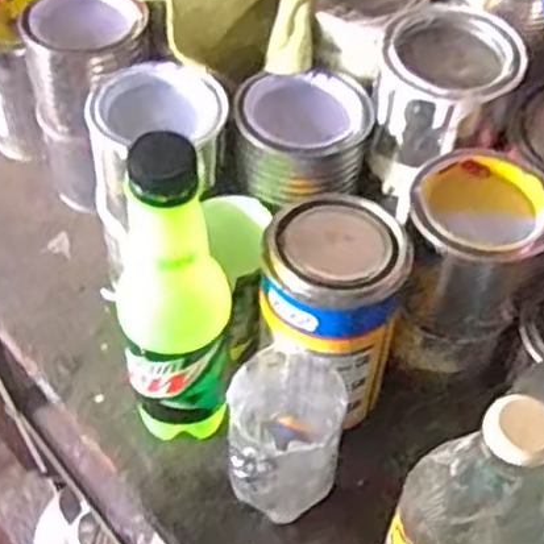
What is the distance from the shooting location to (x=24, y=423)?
47.02 inches

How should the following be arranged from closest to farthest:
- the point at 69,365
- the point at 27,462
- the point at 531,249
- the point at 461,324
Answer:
1. the point at 531,249
2. the point at 461,324
3. the point at 69,365
4. the point at 27,462

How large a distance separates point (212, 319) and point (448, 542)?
0.16 metres

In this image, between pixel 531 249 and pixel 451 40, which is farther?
pixel 451 40

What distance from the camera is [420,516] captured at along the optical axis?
374 millimetres

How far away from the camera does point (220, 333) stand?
44.7 cm

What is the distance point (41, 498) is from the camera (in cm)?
148.0

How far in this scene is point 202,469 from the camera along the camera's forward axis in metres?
0.50

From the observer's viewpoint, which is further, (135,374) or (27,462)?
(27,462)

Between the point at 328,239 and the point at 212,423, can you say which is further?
the point at 212,423

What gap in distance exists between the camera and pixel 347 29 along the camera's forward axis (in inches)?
19.87

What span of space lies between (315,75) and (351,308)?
15.8 centimetres

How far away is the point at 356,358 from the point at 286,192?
0.10 metres

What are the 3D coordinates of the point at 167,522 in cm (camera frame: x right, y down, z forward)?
(-5.7, 13.7, 48.2)

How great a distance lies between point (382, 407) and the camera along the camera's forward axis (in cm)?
53.3

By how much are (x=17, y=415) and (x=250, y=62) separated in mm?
802

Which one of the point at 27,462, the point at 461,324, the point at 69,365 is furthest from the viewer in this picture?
the point at 27,462

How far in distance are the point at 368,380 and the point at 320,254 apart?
0.08 metres

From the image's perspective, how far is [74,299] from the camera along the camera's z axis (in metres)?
0.58

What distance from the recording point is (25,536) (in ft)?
4.80

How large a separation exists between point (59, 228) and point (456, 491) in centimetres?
36.3

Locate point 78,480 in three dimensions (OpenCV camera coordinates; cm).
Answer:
(-24.9, 26.8, 113.3)

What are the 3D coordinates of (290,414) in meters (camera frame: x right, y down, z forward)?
(0.010, 0.079, 0.490)
